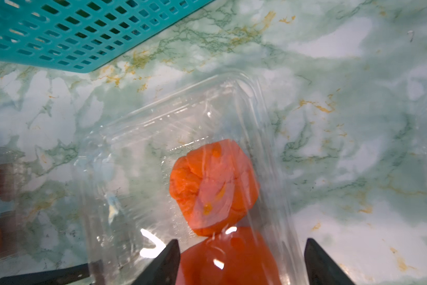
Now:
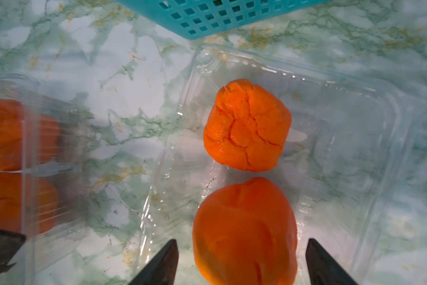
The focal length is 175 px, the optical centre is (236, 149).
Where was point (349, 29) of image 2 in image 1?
[204, 37]
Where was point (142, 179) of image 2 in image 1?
[65, 201]
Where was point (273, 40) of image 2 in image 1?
[150, 59]
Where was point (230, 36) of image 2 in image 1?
[118, 63]
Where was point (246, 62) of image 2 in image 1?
[133, 82]
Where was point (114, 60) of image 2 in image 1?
[36, 103]
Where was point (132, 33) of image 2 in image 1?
[47, 77]
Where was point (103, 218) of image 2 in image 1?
[39, 243]
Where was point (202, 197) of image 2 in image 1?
[112, 206]
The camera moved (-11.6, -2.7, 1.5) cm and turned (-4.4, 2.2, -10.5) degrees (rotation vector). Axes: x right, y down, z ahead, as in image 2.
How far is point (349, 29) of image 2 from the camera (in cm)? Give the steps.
Match in image 1: (204, 37)
Lens distortion: small, but non-square pixels can throw off triangulation
Depth by eye ~ 15.1 cm
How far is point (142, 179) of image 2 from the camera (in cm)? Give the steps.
Match in image 1: (65, 201)
Lens distortion: small
Corrected for the turn = (65, 201) rotated by (4.4, -2.2, 10.5) degrees = (48, 155)
Parallax in x = 48 - 142 = -94 px
Pixels from centre = 48 - 236 = -188 px
Depth = (focal length * move right - pixels from centre * move ahead) / parallax = (175 * (-11.6) - (-188) * 1.5) / (-94) = (-2030 - (-282)) / (-94) = -1748 / (-94) = 18.6 cm
